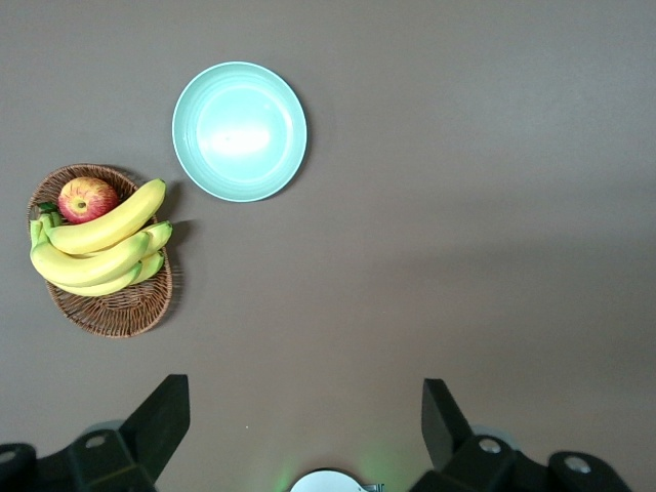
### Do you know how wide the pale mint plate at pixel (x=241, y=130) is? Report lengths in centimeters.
19.8

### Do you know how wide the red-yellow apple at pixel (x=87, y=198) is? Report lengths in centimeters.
7.6

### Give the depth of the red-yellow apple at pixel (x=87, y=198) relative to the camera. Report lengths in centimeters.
56.0

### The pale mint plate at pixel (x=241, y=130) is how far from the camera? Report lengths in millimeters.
597

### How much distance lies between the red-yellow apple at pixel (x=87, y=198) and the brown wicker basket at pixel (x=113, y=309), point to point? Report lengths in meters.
0.200

